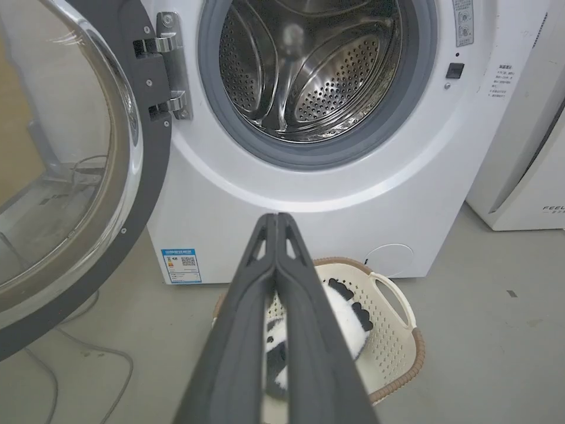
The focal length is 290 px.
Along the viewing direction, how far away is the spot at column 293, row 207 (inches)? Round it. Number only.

21

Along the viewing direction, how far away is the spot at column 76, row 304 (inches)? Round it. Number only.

14

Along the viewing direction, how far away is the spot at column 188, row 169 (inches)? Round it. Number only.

19

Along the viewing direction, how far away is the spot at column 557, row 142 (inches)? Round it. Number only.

26

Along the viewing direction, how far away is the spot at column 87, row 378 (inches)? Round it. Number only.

21

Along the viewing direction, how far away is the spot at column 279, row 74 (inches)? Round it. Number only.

30

